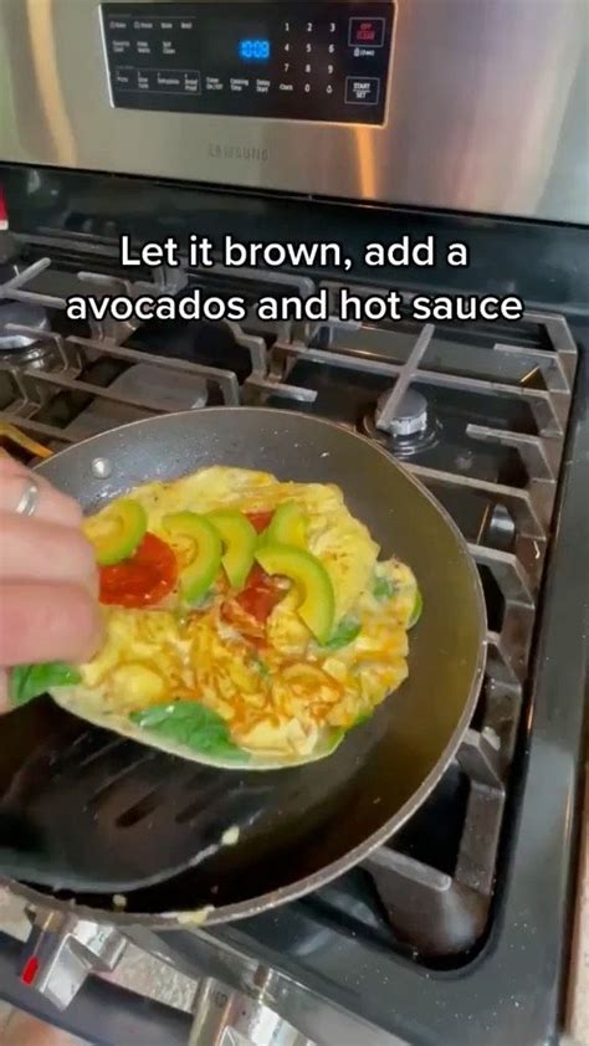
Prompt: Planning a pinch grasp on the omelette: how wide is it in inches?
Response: 8.6

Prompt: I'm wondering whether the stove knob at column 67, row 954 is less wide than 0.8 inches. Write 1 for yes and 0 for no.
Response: 0

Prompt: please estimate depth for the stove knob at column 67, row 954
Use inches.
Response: 25.7

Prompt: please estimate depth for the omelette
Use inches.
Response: 29.3

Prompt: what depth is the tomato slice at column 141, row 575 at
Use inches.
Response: 30.3

